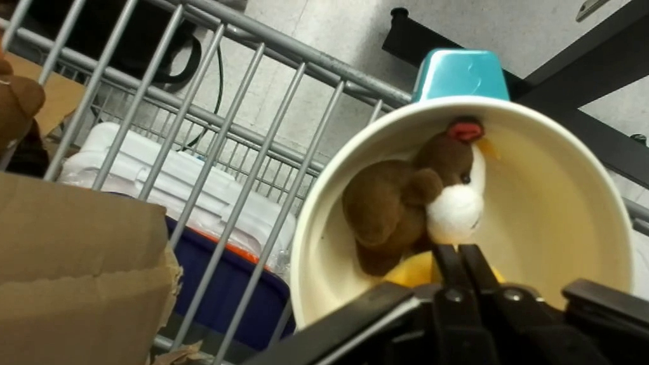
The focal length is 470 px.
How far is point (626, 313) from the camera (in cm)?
11.4
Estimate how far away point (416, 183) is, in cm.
17.6
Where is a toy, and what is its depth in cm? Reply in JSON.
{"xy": [412, 200], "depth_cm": 17.7}
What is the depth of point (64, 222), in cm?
13.8
